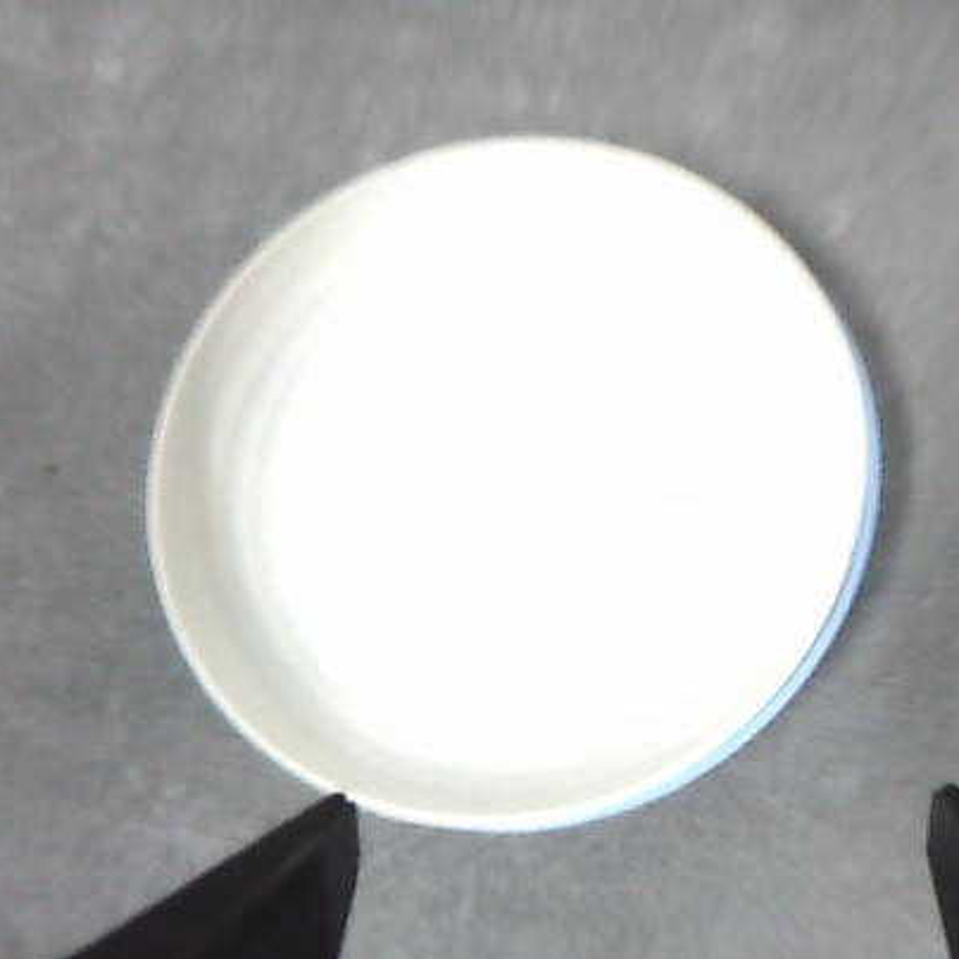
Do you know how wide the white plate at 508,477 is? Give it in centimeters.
21.8 centimeters
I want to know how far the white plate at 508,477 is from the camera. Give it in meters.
0.332 meters
